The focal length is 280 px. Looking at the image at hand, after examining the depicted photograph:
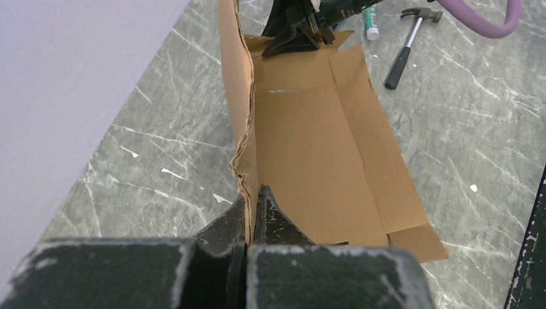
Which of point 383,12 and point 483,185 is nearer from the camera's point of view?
point 483,185

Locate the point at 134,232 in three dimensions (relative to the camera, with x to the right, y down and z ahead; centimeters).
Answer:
(-24.2, 13.6, 48.5)

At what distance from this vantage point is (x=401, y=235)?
0.37 meters

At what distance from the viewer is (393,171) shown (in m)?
0.40

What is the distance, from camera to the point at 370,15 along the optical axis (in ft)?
1.66

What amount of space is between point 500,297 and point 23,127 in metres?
0.72

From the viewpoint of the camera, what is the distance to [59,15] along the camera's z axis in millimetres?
423

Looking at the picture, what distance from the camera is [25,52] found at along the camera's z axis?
0.40m

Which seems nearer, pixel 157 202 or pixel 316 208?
pixel 316 208

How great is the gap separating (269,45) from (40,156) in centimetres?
43.0

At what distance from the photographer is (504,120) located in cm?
42.4

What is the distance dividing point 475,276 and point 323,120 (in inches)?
11.59

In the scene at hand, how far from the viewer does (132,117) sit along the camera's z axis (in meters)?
0.56

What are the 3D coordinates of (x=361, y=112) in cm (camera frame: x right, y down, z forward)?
(13.6, -6.5, 43.5)

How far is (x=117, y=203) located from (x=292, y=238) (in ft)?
1.71

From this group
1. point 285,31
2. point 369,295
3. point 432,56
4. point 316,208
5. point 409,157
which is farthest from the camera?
point 432,56

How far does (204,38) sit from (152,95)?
0.16m

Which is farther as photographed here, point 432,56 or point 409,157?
point 432,56

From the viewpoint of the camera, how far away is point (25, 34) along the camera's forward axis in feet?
1.30

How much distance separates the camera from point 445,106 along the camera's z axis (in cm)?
44.7

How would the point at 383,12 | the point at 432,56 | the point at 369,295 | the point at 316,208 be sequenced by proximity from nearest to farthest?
the point at 369,295
the point at 316,208
the point at 432,56
the point at 383,12

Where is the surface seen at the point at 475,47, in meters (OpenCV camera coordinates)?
(0.337, -0.178, 0.467)

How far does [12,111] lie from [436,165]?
64.0cm
